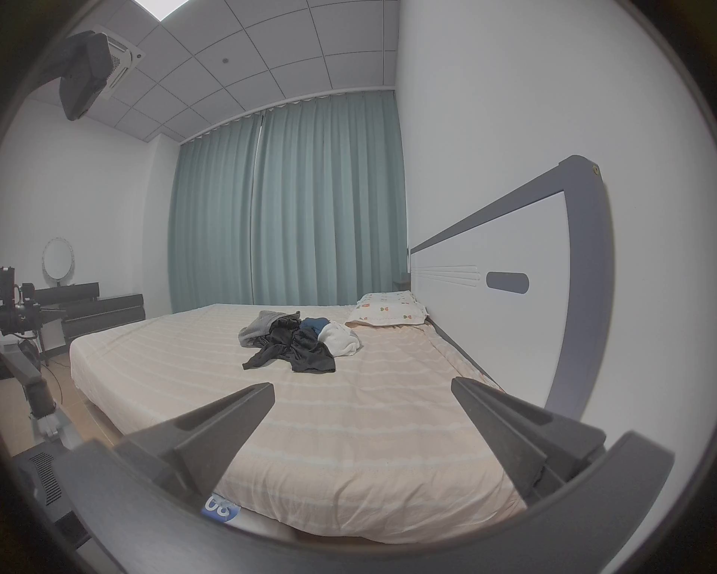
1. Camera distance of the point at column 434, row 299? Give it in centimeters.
About 92.0 cm.
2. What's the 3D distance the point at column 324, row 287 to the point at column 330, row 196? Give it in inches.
About 37.1 in.
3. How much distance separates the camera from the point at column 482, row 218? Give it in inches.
About 17.5 in.
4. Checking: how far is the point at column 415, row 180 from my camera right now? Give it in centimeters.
About 131.6 cm.
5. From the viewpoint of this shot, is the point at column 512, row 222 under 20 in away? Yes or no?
Yes.
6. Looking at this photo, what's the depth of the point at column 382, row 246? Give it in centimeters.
About 192.1 cm.
